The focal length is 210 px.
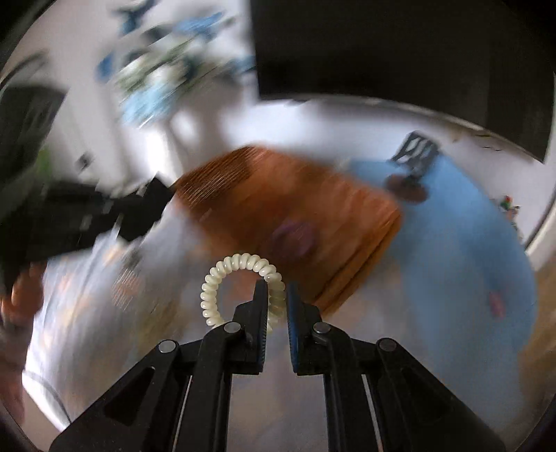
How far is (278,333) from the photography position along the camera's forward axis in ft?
0.660

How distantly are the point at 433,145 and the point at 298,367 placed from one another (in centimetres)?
41.3

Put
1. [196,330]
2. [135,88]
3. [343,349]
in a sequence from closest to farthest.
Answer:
[343,349]
[196,330]
[135,88]

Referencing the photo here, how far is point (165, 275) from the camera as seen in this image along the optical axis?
0.261 m

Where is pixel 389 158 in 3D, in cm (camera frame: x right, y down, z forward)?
(27.3, -17.8, 44.7)

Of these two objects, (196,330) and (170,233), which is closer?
(196,330)

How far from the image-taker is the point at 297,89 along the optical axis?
0.870 ft

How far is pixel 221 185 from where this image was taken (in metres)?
0.349

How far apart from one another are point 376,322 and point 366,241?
0.338 ft

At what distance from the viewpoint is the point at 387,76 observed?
0.765ft

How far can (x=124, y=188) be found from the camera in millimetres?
439

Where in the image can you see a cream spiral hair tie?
(222,274)

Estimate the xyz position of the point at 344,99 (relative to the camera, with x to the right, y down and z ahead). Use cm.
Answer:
(10.2, -20.2, 27.1)

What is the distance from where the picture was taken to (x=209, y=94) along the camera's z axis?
35.1cm

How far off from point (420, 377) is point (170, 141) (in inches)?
16.32

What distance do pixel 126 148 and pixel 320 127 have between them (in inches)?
18.73

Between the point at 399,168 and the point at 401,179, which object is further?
the point at 399,168

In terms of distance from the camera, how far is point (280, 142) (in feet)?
1.424
